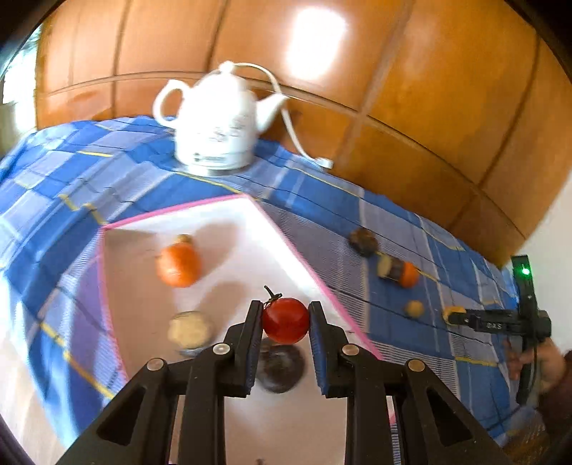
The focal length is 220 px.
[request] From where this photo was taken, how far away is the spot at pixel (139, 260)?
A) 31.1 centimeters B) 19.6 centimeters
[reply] B)
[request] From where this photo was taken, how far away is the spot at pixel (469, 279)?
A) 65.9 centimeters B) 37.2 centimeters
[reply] B)
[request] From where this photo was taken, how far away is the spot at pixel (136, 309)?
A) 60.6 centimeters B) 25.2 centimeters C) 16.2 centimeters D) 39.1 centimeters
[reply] C)
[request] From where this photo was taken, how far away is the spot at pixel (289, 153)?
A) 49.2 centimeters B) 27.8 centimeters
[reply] A)
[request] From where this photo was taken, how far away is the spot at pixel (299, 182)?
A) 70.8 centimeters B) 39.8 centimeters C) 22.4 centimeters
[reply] B)
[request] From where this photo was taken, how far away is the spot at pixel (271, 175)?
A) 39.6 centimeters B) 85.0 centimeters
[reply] A)
